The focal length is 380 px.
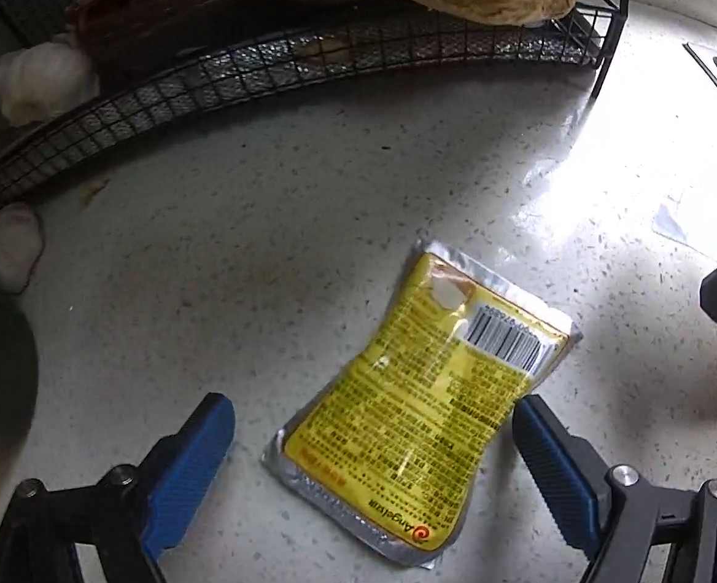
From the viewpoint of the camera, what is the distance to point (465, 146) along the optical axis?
139mm

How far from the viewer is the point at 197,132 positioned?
16.5cm

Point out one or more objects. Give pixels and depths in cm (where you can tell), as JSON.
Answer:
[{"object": "speckled counter", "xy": [302, 222], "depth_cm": 13.8}, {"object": "black wire rack", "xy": [302, 57]}, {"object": "yellow foil packet", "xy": [426, 401]}]

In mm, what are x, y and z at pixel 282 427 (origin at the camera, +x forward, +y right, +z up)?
(114, -25, -44)

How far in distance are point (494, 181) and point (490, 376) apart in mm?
74

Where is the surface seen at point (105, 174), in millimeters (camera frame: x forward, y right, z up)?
(168, -142, 65)

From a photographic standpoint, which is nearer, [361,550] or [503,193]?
[361,550]

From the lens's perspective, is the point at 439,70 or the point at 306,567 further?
the point at 439,70

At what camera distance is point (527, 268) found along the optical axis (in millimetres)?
120

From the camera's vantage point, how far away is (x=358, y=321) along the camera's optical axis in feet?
0.404

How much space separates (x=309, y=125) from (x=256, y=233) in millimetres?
56

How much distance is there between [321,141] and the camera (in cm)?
15.0

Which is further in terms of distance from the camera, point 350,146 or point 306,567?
point 350,146

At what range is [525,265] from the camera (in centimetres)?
12.1

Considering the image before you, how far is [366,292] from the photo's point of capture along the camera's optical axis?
126 mm

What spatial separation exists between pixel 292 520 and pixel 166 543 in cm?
5.4

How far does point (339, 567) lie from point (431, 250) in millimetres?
111

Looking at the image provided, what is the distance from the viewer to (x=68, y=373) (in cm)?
13.4
